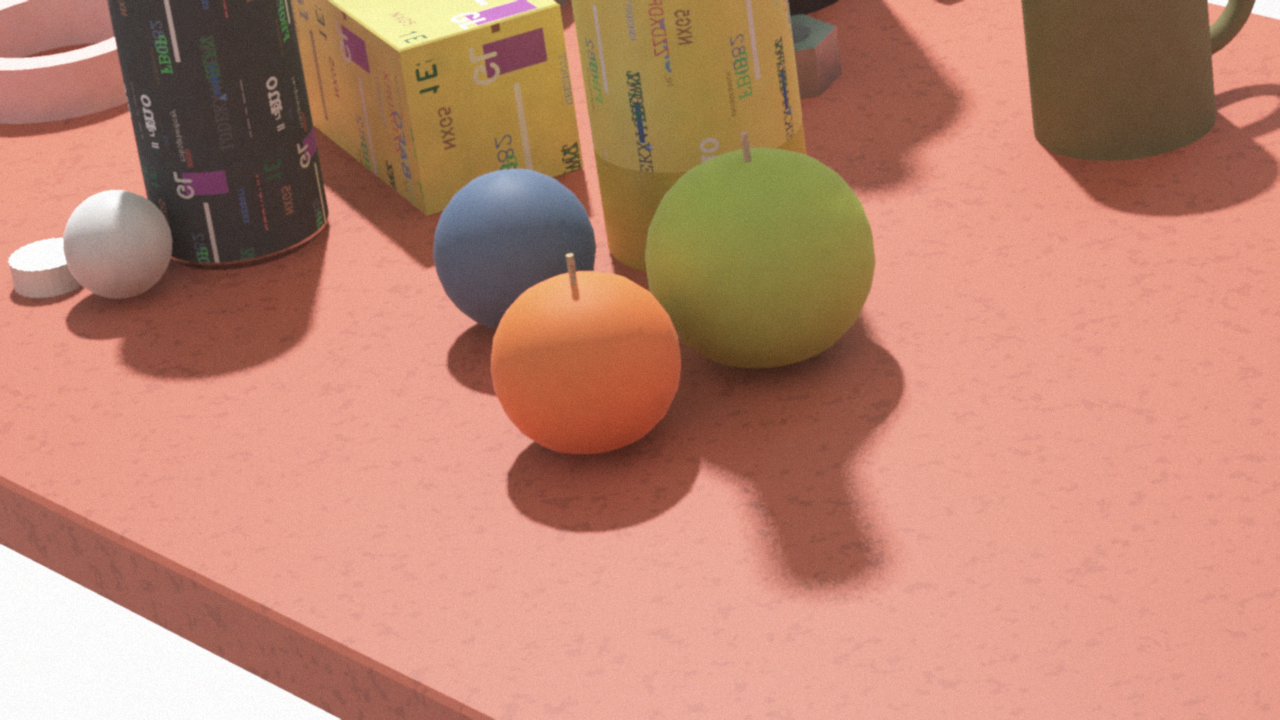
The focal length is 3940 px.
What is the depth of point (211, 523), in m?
1.276
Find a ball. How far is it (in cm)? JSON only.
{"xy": [117, 244], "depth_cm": 142.5}
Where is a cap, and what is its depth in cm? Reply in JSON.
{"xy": [41, 270], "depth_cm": 145.5}
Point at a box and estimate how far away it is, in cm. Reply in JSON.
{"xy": [441, 89], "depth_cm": 146.5}
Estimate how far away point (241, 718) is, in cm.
243.7
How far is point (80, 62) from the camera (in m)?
1.616
